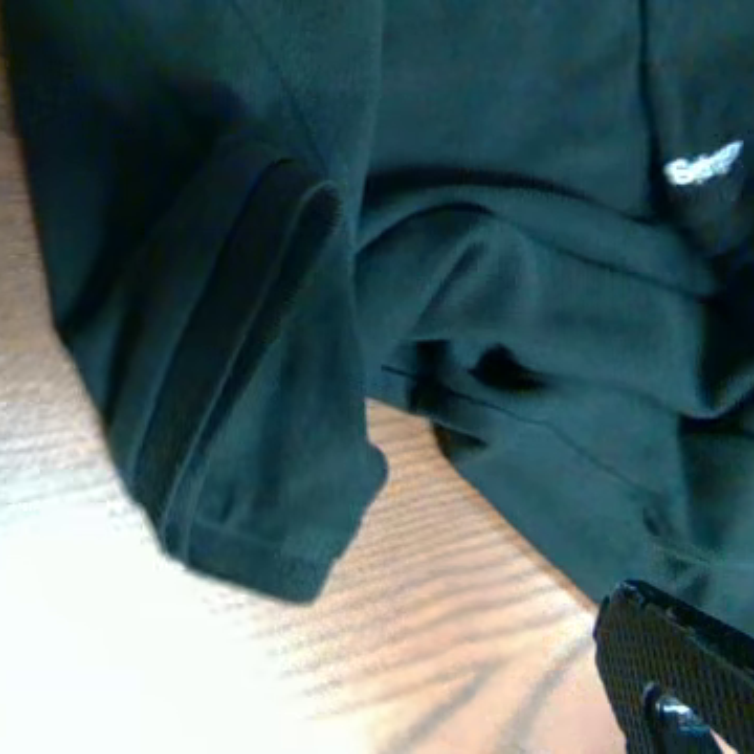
Which way and how far, on each of its three axes, should the hand travel to reach the black fabric seen at column 491, row 212? Report lengths in millimeters. Number only. Use signs: + is left and down and forward.
Answer: -64, -26, +135
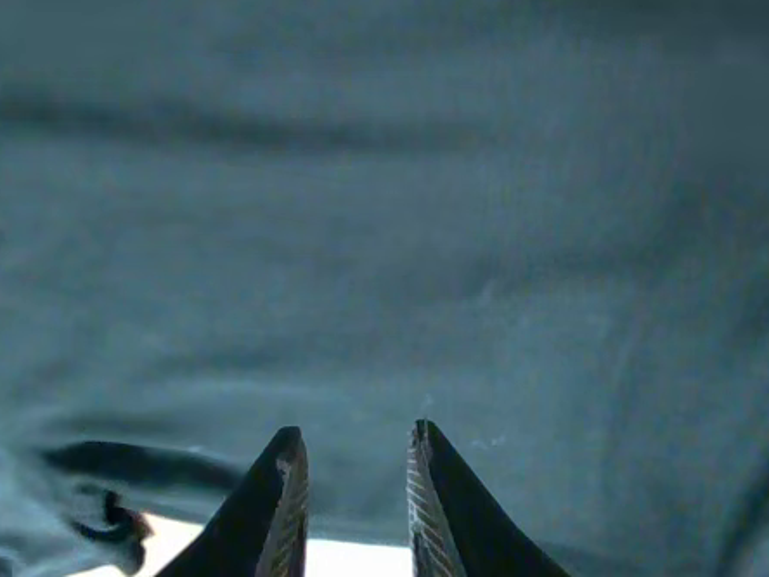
Which way and how far, on each of its three axes, should the hand travel to reach the black T-shirt seen at column 241, row 194? Report lengths in millimeters. Number only. Use signs: + is left and down and forward.
Answer: +45, -3, +141
